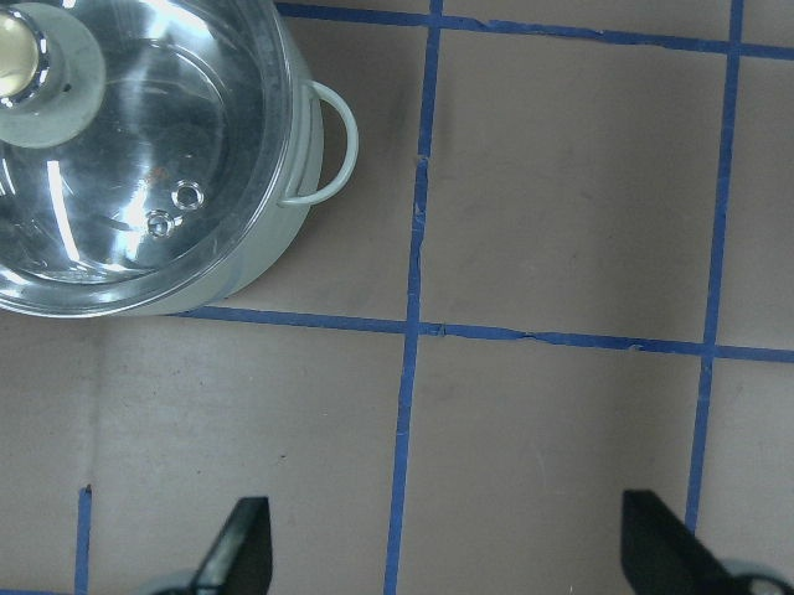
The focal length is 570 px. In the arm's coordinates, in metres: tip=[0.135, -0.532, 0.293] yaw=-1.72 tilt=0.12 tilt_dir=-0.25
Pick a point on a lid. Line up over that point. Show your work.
Lid: at (144, 108)
Spot straight below the gripper: (412, 379)
Gap right in the image: about -0.166 m
Gap up in the image: about 0.181 m
Image right, in the arm's axes = (cos(yaw), sin(yaw)) = (cos(-1.72), sin(-1.72)) = (-0.149, -0.989)
Image up, in the arm's axes = (-sin(yaw), cos(yaw)) = (0.989, -0.149)
Move = gap right * image right + gap up * image up = -0.166 * (-0.149, -0.989) + 0.181 * (0.989, -0.149) = (0.204, 0.137) m
Target = tip + move = (0.135, -0.532) + (0.204, 0.137) = (0.339, -0.395) m
Distance to move = sqrt(0.204^2 + 0.137^2) = 0.246 m
Lined up before the move (within 0.02 m)? 0.246 >= 0.02, so no
